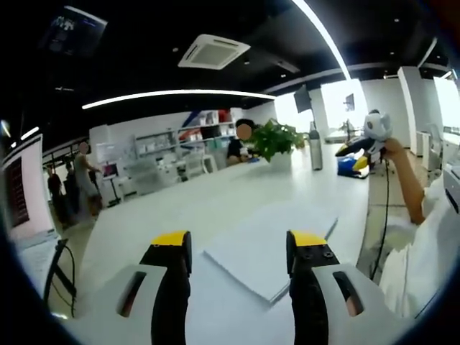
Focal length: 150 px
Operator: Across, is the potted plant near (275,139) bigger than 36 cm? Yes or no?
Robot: No.
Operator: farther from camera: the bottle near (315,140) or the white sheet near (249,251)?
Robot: The bottle.
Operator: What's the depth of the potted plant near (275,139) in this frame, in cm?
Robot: Roughly 87.6 cm.
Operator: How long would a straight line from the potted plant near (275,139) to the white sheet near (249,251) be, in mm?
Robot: Roughly 699 mm.
